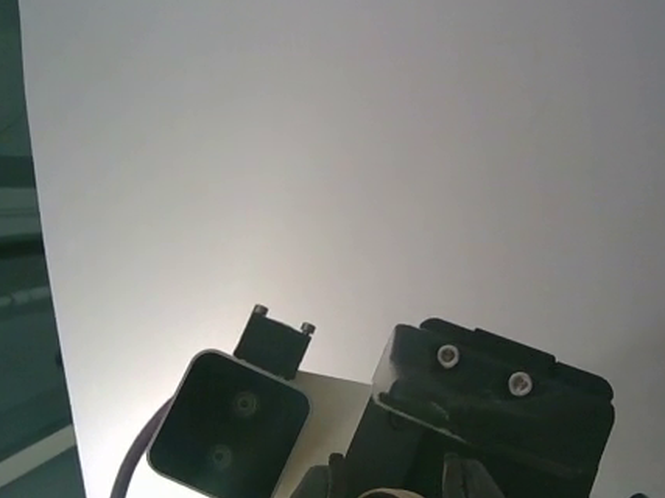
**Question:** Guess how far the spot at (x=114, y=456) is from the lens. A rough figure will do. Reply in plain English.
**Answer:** The estimated depth of the spot at (x=114, y=456) from the camera is 884 mm.

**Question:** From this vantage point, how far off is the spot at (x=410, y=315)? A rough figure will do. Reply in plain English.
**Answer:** The spot at (x=410, y=315) sits 731 mm from the camera.

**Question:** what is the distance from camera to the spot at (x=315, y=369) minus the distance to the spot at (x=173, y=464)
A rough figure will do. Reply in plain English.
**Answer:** Depth-wise, the spot at (x=315, y=369) exceeds the spot at (x=173, y=464) by 588 mm.

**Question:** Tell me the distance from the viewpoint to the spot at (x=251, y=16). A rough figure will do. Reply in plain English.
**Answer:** The depth of the spot at (x=251, y=16) is 748 mm.

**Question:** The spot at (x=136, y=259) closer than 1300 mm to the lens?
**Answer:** Yes.

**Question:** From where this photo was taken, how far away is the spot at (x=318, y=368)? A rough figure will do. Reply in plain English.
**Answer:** Relative to the camera, the spot at (x=318, y=368) sits at a depth of 774 mm.

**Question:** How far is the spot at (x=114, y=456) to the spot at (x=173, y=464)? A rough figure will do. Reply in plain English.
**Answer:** The distance separating the spot at (x=114, y=456) and the spot at (x=173, y=464) is roughly 780 mm.

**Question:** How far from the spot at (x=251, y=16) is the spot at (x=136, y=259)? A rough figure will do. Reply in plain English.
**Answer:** The vector from the spot at (x=136, y=259) to the spot at (x=251, y=16) has a length of 345 mm.

